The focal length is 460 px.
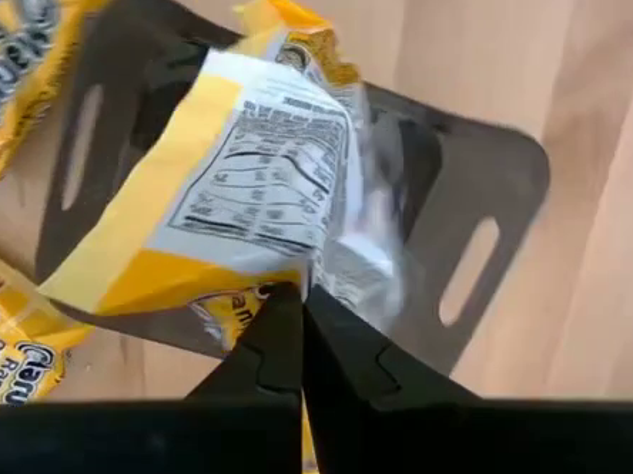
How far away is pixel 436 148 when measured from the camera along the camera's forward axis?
279mm

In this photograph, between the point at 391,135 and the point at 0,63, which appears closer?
the point at 0,63

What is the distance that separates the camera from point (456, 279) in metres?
0.312

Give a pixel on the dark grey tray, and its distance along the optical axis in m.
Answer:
[481, 201], 0.296 m

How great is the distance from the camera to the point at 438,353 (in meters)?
0.330

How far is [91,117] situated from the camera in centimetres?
24.1

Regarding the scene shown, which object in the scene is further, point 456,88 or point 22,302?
point 456,88

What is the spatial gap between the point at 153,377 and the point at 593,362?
309 millimetres

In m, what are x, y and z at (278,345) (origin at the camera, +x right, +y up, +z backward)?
(-0.006, -0.017, -0.074)

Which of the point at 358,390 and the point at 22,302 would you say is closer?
the point at 358,390

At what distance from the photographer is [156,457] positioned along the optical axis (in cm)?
3.4

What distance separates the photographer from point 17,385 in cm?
25.3

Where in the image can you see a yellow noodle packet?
[237, 174]

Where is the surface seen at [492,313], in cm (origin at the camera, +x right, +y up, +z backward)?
(11.6, -5.1, -32.5)

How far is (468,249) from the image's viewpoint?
12.04 inches

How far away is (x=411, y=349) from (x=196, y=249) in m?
0.253

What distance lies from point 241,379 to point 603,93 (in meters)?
0.301

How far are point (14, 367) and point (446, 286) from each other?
0.877 feet

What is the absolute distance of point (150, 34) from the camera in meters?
0.230
